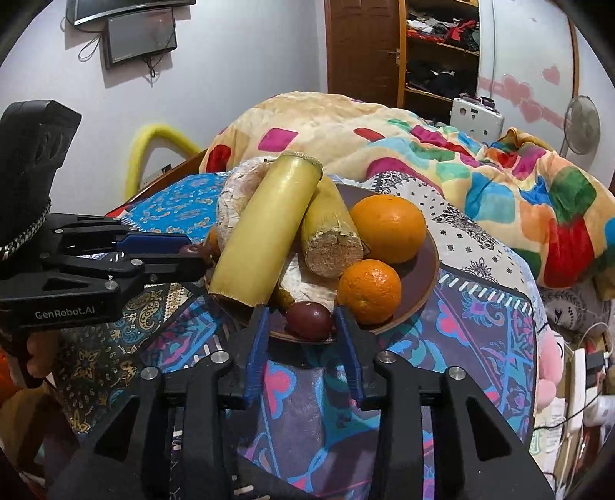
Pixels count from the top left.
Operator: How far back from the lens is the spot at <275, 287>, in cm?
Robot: 14.6 cm
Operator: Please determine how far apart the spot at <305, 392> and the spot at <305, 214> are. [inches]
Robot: 4.3 in
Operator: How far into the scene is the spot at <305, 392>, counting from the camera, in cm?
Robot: 11.9 cm
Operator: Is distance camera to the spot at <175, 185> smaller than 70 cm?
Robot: yes
